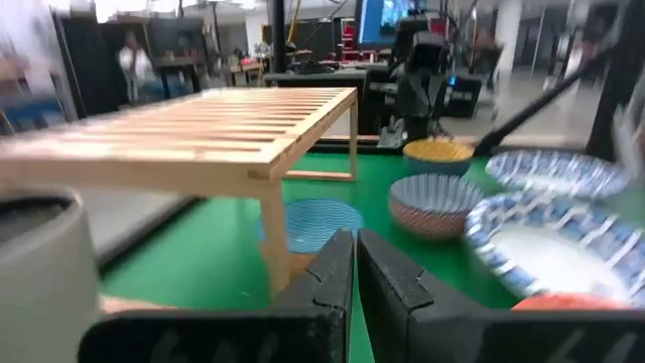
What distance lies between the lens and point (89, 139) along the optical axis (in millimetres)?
282

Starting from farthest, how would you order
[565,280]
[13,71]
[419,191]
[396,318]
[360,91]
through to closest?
[13,71], [360,91], [419,191], [565,280], [396,318]

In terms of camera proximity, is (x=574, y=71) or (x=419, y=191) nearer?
(x=419, y=191)

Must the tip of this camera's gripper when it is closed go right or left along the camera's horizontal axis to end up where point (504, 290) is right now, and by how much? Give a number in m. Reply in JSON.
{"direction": "right", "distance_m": 0.171}

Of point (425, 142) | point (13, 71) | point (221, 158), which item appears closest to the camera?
point (221, 158)

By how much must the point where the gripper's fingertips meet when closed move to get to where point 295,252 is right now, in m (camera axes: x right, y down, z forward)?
(-0.039, 0.046, 0.201)

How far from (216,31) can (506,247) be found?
496.2 centimetres

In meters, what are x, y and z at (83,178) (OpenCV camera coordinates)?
(-0.184, -0.004, 0.244)

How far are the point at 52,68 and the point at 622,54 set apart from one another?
5741mm

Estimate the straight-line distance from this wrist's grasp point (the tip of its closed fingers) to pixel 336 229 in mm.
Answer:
289

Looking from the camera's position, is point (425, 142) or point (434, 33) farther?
point (425, 142)

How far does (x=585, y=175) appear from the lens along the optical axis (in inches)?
21.18

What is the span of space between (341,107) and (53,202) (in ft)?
1.027

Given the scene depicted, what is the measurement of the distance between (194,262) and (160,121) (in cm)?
17.5

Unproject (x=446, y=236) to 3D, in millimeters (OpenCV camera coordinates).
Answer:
(148, 64, 397)

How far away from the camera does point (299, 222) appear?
0.406 meters

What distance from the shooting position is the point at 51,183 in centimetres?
25.3

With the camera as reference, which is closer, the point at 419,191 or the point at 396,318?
the point at 396,318

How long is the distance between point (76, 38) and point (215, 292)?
585.9 cm

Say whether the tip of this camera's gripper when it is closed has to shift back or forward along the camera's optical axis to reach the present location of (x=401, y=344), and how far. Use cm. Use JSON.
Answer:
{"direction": "back", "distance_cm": 4.7}

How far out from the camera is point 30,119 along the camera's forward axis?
3.861 m

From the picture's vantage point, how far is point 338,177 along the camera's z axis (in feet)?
2.071

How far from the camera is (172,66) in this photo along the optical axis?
15.306 ft

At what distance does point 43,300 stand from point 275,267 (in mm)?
146

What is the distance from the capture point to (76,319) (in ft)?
0.746

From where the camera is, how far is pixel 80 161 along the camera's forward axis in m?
0.239

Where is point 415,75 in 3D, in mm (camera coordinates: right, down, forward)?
(141, -171, 510)
